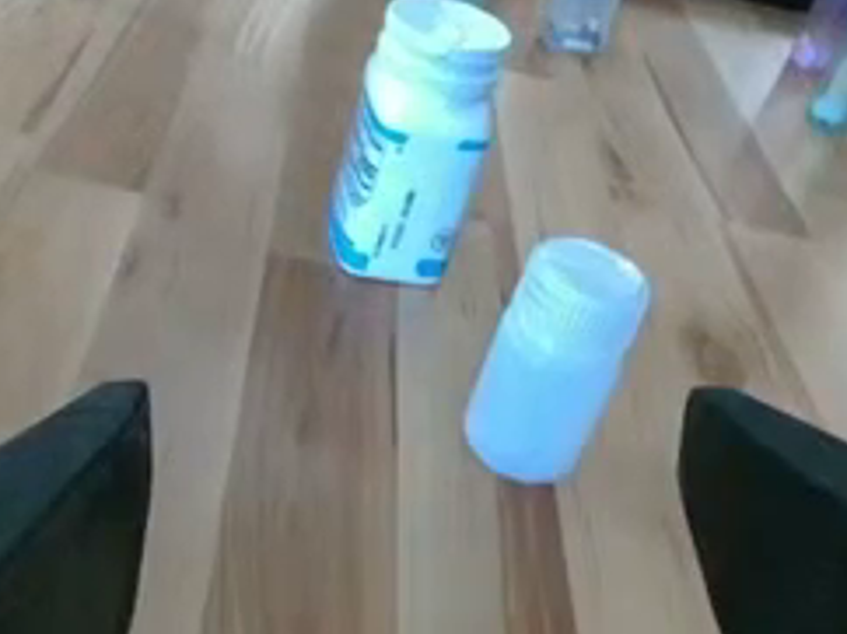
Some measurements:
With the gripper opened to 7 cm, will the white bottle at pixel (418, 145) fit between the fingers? Yes
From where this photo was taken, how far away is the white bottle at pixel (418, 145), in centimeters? 34.6 cm
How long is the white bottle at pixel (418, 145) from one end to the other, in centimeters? 9.1 cm
